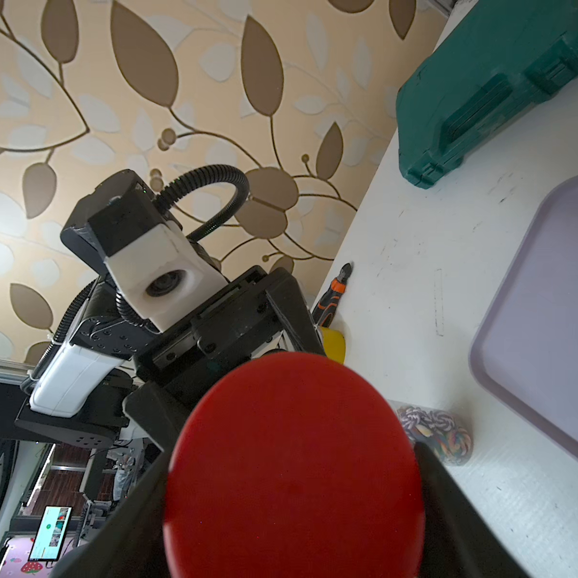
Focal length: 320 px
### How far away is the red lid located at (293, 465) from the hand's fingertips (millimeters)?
Approximately 11 millimeters

